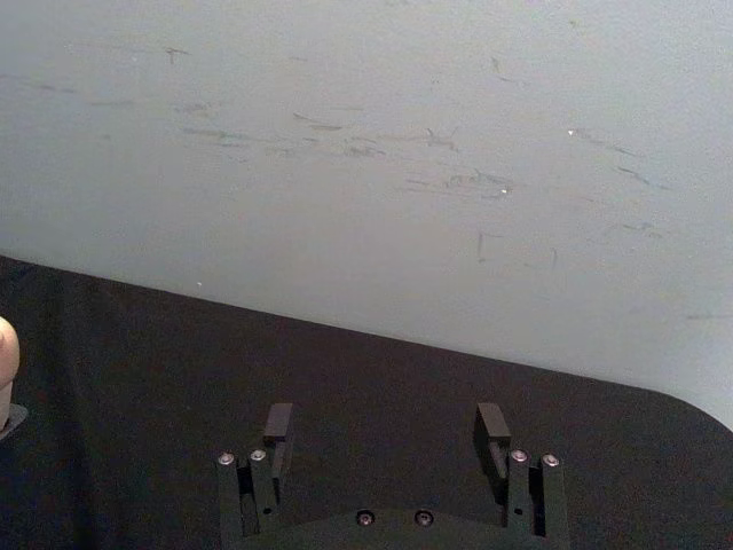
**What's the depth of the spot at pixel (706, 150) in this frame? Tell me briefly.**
12.6 inches, roughly.

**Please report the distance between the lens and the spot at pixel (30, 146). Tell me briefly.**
Somewhere near 16.1 inches.

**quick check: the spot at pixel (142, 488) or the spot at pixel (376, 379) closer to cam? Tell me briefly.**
Closer: the spot at pixel (142, 488)

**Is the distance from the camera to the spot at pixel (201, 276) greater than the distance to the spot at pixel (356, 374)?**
Yep.

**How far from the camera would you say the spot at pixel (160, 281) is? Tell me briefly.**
It's about 17.7 inches away.

